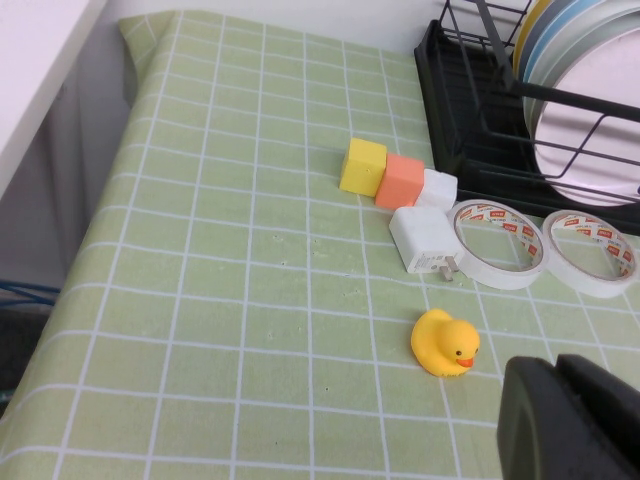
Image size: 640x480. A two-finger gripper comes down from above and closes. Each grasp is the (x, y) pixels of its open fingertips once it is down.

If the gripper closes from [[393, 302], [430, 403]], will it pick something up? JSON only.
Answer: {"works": false, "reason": "slips"}

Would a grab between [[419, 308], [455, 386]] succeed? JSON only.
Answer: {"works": true}

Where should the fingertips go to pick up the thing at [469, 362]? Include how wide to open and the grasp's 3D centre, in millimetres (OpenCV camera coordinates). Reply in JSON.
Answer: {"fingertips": [[398, 310], [482, 389]], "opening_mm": 81, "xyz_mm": [89, 73, 439]}

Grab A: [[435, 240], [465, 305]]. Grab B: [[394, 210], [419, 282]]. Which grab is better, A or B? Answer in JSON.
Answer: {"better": "B", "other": "finger_hits_object"}

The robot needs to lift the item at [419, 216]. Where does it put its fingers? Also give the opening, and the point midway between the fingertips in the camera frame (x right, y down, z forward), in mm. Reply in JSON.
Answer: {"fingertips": [[385, 216], [464, 277]], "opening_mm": 86, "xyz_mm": [92, -2, 515]}

